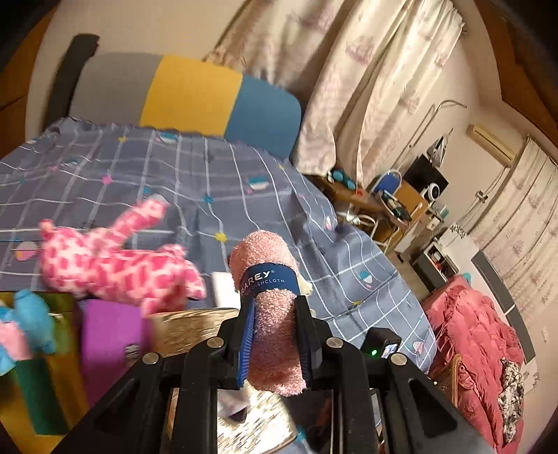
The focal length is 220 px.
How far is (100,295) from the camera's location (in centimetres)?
19.4

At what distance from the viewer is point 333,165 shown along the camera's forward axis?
116.7 centimetres

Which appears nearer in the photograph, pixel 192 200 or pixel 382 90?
pixel 192 200

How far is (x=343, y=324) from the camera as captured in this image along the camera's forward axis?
437mm

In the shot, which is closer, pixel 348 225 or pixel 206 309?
pixel 206 309

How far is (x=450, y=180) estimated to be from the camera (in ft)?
6.68

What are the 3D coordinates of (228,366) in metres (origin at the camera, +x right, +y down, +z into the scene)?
(-0.016, 0.044, 0.067)

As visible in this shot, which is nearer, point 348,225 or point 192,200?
point 192,200

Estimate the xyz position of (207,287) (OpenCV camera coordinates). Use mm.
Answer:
(-113, 73, 347)

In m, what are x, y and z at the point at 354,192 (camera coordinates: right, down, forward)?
(0.490, -0.317, 1.222)

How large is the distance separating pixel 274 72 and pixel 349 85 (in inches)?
16.72

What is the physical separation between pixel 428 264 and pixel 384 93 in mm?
2120

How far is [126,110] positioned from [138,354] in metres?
0.91

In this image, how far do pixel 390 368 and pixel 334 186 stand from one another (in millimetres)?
1133

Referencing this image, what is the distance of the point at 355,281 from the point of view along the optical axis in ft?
1.92

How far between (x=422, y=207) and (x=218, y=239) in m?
2.20

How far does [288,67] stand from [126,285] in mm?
1178

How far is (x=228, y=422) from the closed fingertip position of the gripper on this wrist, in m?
0.12

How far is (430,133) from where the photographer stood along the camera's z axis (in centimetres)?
157.0

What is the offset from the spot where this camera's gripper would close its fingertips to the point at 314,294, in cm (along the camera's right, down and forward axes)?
(9.1, 8.0, 34.0)

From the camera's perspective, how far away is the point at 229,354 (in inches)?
2.75

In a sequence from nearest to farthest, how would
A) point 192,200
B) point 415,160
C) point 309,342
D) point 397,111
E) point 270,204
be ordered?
point 309,342, point 192,200, point 270,204, point 397,111, point 415,160

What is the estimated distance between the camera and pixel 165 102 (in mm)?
646

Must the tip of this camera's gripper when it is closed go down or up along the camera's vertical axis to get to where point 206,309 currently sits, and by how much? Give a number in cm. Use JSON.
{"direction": "down", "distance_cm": 3.6}

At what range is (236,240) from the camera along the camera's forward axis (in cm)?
47.5

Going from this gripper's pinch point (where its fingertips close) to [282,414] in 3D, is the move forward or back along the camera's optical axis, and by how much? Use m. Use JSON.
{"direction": "forward", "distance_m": 0.031}

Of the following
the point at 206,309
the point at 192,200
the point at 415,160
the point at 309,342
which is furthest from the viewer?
the point at 415,160
